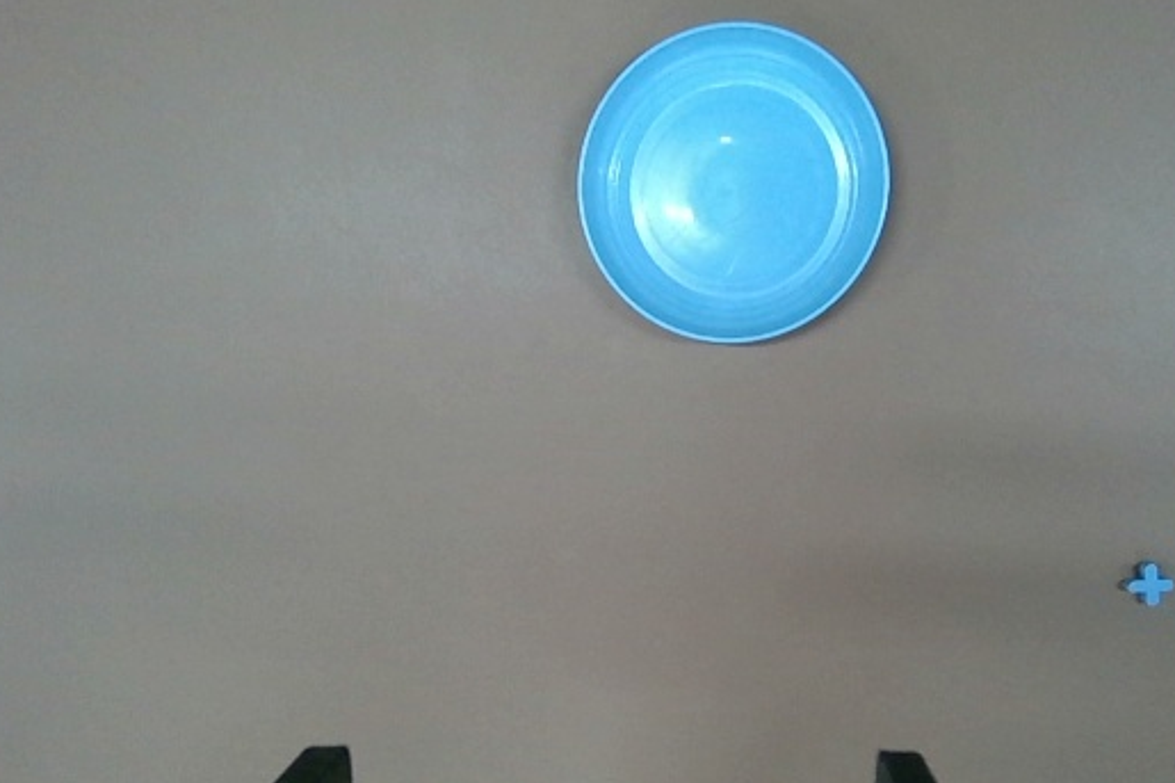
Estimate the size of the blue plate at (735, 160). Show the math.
True size: about 19.8 cm
Edges: (733, 23), (733, 341)
Size in pixels = 341 - 23 = 318 px
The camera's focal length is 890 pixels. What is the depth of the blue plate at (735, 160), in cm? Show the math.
Depth = focal length * true size / size in pixels = 890 * 19.8 / 318 = 55.4 cm
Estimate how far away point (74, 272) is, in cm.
64.0
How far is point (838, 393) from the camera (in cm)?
60.4
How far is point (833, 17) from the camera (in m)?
0.565
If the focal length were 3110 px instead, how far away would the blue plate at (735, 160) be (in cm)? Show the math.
Depth = focal length * true size / size in pixels = 3110 * 19.8 / 318 = 193.6 cm
